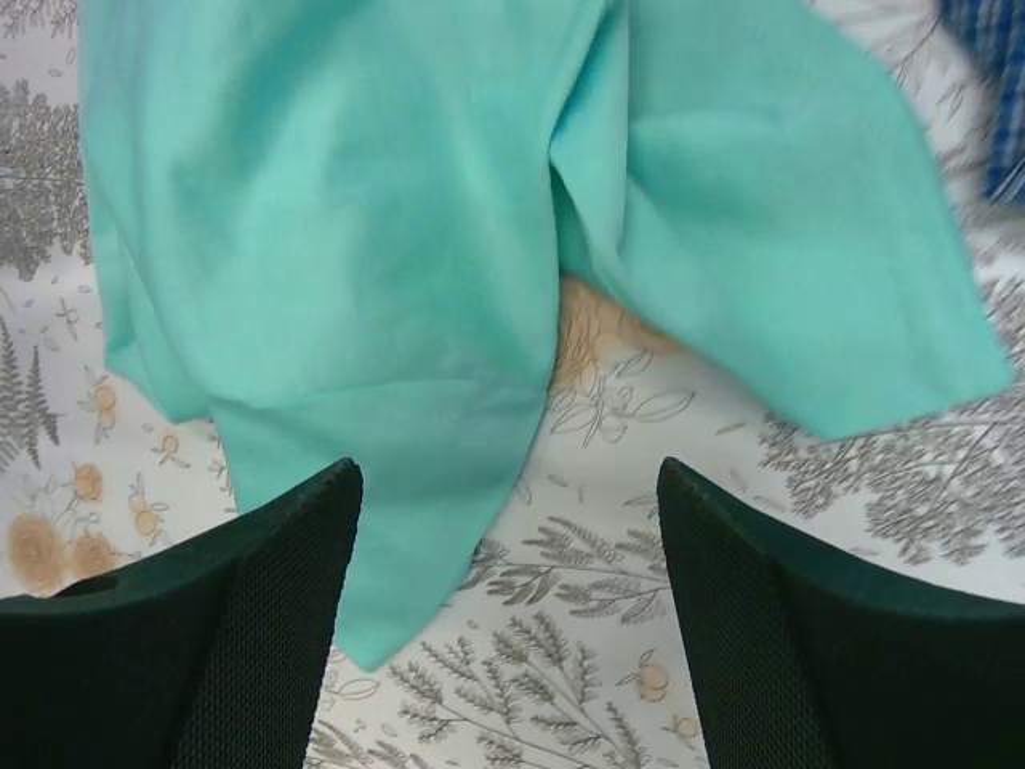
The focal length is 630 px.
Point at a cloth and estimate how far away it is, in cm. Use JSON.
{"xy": [346, 180], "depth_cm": 18.1}
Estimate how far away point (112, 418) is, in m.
0.289
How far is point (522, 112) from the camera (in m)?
0.176
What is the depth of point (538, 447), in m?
0.224
